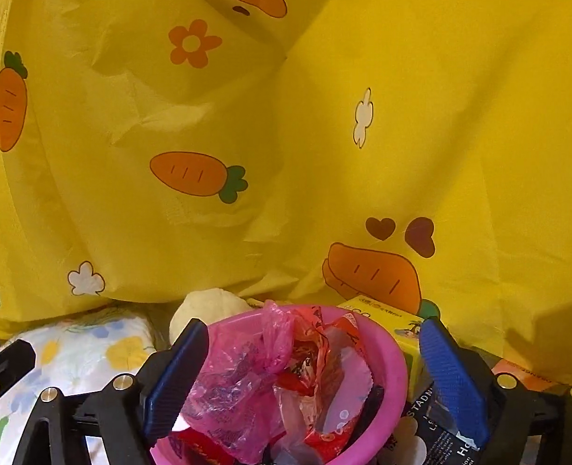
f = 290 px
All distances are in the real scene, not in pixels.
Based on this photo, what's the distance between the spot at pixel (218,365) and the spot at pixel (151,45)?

46.2 cm

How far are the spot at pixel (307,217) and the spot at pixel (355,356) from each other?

31.1 cm

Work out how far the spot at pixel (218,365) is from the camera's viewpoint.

19.6 cm

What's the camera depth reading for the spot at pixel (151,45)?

35.7 cm

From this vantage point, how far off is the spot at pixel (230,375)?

18.6 cm

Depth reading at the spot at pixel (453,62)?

19.7 cm

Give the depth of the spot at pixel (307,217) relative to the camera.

49.5 cm

